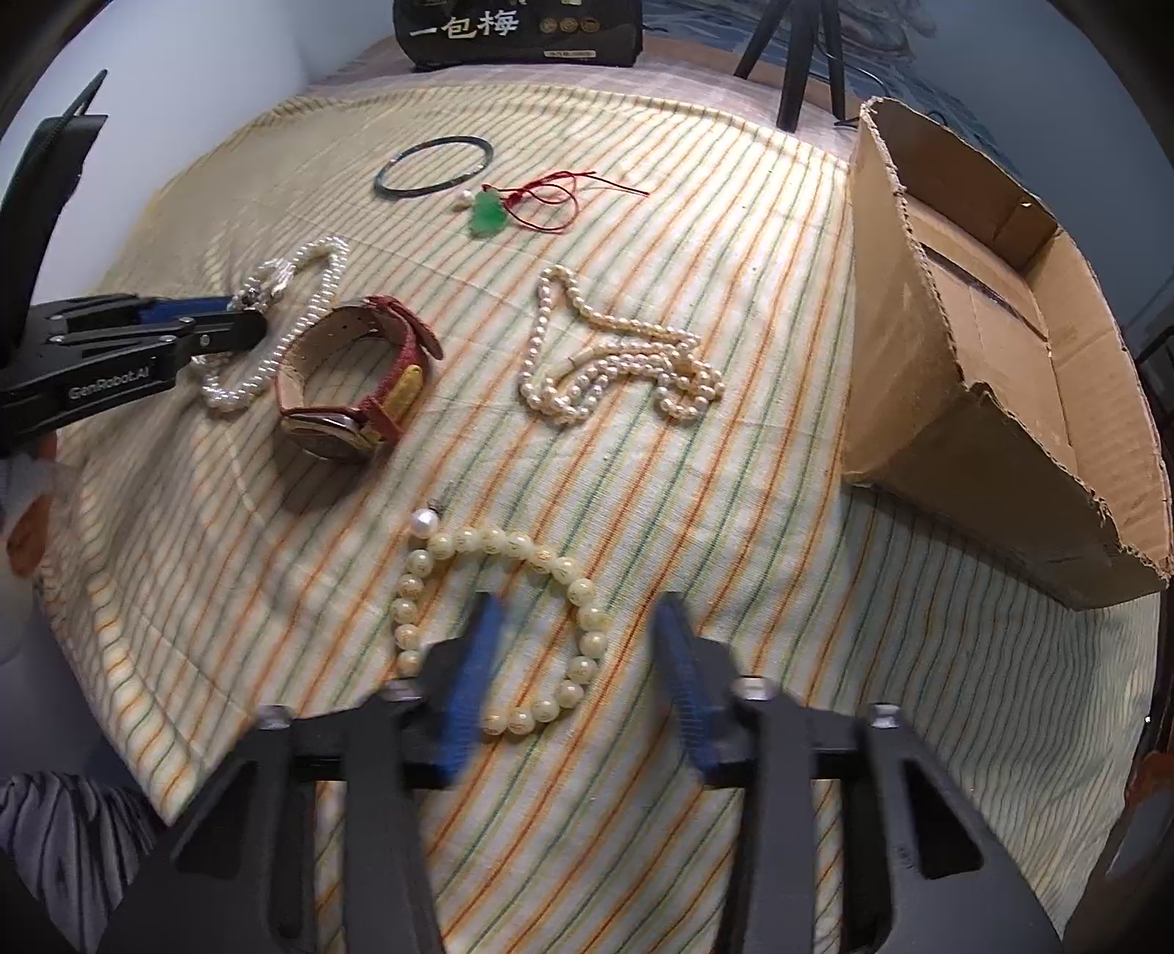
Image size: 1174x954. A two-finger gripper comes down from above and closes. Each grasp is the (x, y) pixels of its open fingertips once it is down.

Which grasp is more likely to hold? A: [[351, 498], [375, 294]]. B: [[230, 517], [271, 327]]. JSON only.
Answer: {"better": "A", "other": "misses"}

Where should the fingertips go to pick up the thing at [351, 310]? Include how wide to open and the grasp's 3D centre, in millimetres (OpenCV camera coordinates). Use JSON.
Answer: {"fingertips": [[277, 458], [444, 314]], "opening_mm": 79, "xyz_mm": [-77, -36, 141]}

